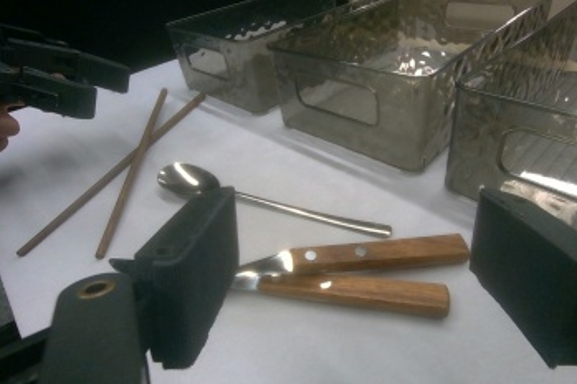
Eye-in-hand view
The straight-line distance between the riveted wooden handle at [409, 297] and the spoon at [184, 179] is 189mm.
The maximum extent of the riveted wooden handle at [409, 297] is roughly 95mm.
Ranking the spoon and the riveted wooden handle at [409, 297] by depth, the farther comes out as the spoon.
